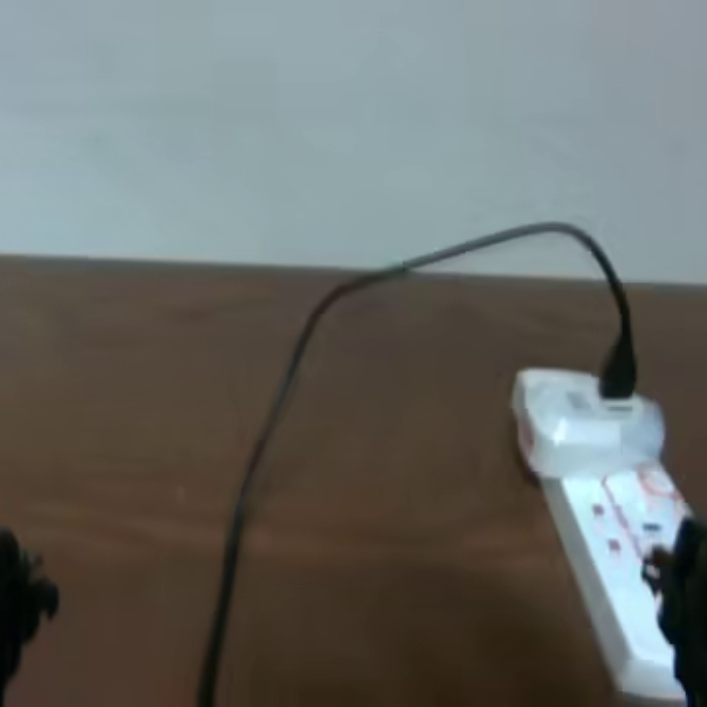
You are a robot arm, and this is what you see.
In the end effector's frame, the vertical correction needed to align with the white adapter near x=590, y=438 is 4.0 inches down.
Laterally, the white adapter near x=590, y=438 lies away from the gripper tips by 5.0 inches to the right.
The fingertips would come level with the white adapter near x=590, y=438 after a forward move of 7.9 inches.
